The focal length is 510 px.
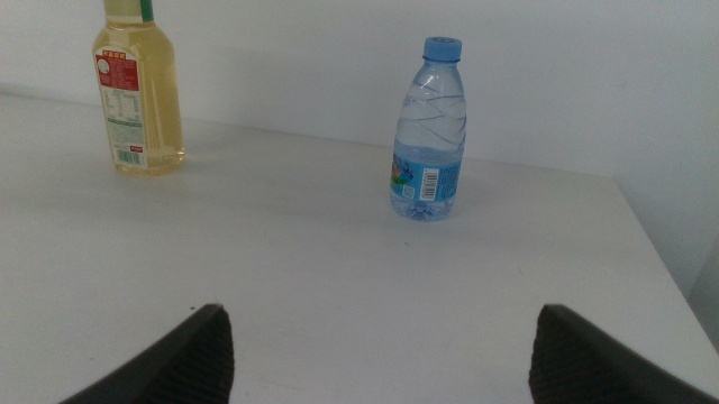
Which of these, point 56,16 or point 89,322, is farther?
point 56,16

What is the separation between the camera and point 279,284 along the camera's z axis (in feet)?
1.299

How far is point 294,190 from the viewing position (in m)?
0.537

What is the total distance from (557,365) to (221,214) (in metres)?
0.412

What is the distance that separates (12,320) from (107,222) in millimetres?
128

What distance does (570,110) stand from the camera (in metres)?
0.595

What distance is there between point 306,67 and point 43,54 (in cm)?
36.1

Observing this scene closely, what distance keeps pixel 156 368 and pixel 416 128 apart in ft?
1.288

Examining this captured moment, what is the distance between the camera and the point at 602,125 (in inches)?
23.50

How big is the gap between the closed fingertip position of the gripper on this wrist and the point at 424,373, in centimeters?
22.6

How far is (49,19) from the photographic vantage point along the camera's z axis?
653 mm

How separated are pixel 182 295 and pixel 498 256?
268mm

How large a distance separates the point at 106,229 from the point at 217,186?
11.8cm

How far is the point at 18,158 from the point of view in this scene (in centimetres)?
54.1

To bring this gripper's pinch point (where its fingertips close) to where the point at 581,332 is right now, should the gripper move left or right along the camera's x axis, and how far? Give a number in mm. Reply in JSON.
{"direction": "right", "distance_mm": 36}

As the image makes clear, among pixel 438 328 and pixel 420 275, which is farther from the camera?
pixel 420 275

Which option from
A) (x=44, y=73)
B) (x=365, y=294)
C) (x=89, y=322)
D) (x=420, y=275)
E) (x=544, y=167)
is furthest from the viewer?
(x=44, y=73)

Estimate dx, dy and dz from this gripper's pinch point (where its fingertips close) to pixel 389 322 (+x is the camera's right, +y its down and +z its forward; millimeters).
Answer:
(15, 56, 249)

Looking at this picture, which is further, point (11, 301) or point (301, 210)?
point (301, 210)

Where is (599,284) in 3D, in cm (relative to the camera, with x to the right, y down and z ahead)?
(20.2, 6.9, 42.9)

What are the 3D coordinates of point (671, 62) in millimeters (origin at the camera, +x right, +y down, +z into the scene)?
(336, -151, 550)

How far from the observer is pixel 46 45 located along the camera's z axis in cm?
67.2

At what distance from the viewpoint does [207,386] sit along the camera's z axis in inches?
3.94

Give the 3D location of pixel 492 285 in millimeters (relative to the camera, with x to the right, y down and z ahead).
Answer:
(109, 68, 416)

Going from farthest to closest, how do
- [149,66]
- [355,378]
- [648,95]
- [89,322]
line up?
[648,95] → [149,66] → [89,322] → [355,378]

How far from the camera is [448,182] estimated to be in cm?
47.9

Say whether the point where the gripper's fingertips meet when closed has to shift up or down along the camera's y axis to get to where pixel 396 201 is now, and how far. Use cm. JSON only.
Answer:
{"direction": "up", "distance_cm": 3.2}
